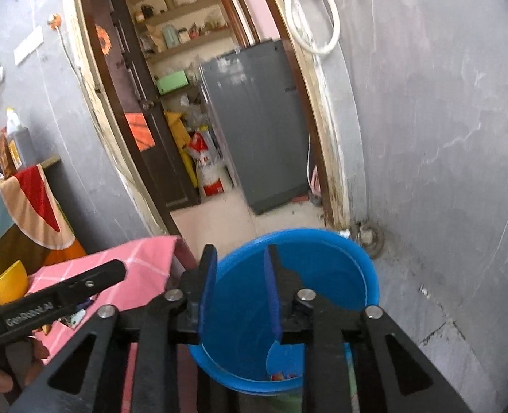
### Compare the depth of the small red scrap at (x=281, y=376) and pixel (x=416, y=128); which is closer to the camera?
the small red scrap at (x=281, y=376)

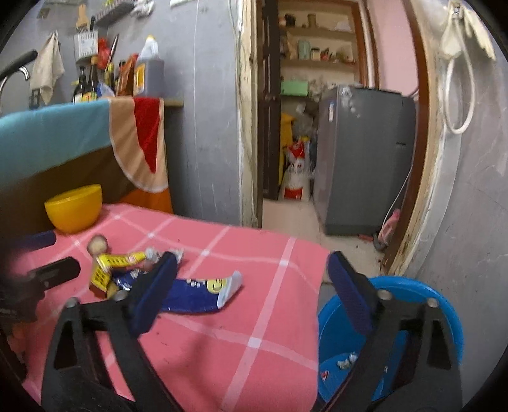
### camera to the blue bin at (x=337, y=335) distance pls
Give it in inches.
11.4 in

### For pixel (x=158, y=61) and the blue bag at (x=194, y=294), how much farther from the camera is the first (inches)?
10.2 in

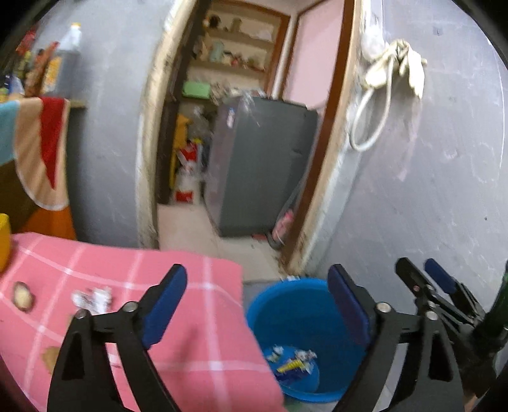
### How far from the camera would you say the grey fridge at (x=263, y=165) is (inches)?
41.5 in

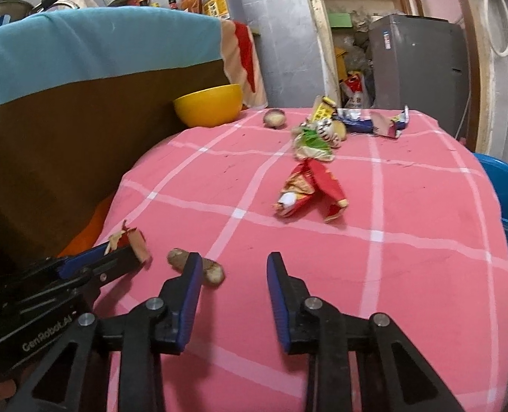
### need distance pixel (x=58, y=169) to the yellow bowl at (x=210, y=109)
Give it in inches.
10.3 in

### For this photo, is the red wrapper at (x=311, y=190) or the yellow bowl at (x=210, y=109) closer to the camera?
the red wrapper

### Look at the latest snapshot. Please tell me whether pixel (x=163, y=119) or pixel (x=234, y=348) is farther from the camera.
pixel (x=163, y=119)

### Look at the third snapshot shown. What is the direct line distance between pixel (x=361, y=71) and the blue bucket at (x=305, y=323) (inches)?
37.1 in

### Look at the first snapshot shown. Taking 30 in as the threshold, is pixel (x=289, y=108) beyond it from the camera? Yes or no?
yes

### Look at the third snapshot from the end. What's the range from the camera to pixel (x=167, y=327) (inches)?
5.5 in

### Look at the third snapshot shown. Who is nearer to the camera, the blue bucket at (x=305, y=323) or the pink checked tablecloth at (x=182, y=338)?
the pink checked tablecloth

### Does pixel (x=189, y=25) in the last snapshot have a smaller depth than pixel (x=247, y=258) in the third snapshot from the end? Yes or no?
no

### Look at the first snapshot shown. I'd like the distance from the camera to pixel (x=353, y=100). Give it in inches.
26.1 in

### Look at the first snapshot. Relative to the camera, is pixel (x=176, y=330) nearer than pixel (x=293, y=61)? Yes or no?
yes

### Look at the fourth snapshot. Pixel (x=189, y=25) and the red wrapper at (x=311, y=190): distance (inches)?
15.7 in

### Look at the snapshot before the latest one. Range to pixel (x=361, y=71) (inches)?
22.0 in

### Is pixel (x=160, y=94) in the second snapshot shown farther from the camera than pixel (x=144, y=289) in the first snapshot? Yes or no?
yes

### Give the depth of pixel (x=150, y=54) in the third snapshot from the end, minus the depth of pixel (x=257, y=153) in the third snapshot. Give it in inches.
-23.5 in

